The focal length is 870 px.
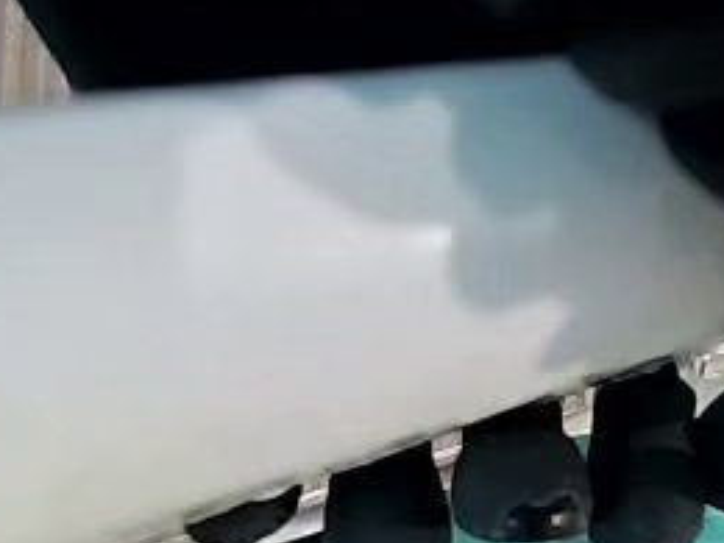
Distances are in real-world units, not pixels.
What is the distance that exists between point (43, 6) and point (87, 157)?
2.2 centimetres

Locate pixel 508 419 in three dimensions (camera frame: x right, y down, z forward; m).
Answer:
(0.016, 0.016, 0.095)

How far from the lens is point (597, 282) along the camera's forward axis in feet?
0.256

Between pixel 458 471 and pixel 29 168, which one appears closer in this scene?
pixel 29 168

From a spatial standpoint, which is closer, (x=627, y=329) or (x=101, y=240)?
(x=101, y=240)

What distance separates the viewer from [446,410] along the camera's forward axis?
7.9 cm

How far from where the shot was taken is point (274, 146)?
66mm

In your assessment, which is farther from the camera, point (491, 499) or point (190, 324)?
point (491, 499)

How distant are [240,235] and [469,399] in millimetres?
27

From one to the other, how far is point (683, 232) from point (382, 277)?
0.030 meters

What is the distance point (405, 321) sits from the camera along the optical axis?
7.2cm

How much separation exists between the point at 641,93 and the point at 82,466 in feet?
0.163

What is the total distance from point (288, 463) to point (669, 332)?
0.040 meters

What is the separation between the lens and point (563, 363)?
0.267ft

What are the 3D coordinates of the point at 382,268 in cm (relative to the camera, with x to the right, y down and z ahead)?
(0.2, 0.0, 6.9)

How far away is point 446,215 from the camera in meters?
0.070

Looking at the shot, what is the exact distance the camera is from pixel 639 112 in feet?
0.237

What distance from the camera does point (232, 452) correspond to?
0.072 metres

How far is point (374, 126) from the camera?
69 millimetres

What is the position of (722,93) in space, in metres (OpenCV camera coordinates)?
(0.025, -0.012, 0.063)
